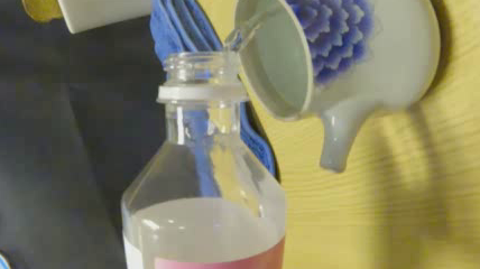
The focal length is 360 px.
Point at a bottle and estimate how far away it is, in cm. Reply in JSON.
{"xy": [202, 204], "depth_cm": 10.1}
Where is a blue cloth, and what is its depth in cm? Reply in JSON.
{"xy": [182, 30], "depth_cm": 39.0}
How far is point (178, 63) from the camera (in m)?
0.107
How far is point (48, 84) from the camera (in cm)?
53.4
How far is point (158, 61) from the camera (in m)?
0.567
